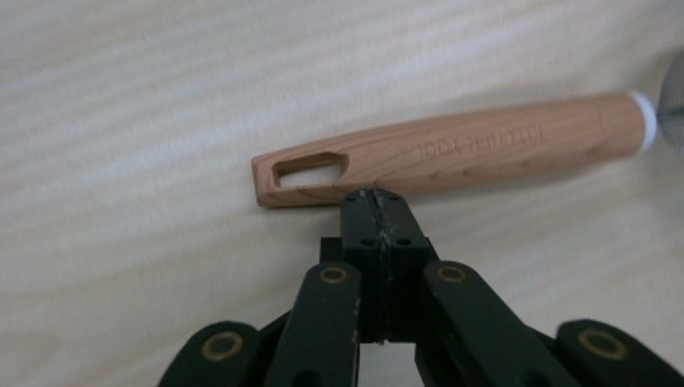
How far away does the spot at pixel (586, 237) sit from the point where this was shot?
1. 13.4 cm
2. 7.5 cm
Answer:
1.
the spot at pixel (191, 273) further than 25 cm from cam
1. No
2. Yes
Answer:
1.
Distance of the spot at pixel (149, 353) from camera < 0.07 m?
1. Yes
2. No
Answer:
2.
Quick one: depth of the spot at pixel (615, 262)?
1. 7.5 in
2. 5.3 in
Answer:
2.
